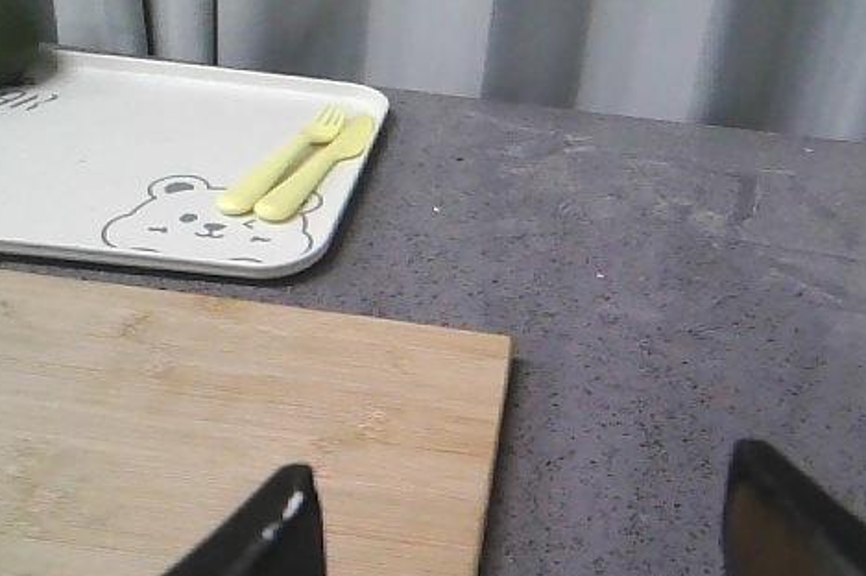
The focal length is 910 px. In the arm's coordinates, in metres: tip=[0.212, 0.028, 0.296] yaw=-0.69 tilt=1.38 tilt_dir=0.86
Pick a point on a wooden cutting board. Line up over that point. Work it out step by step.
Wooden cutting board: pixel (109, 418)
Where the gripper would land: below the image
Offset right in the image ≈ -0.159 m
Offset up in the image ≈ 0.204 m
Image right, in the arm's axes = (cos(yaw), sin(yaw)) = (cos(-0.69), sin(-0.69)) = (0.771, -0.637)
Image up, in the arm's axes = (-sin(yaw), cos(yaw)) = (0.637, 0.771)
Move = offset right × image right + offset up × image up = -0.159 × (0.771, -0.637) + 0.204 × (0.637, 0.771) = (0.007, 0.259) m
Target = tip + move = (0.212, 0.028) + (0.007, 0.259) = (0.219, 0.287) m
Length of the move = √(0.007² + 0.259²) = 0.259 m
Lined up before moving (within 0.02 m)? 0.259 ≥ 0.02, so no
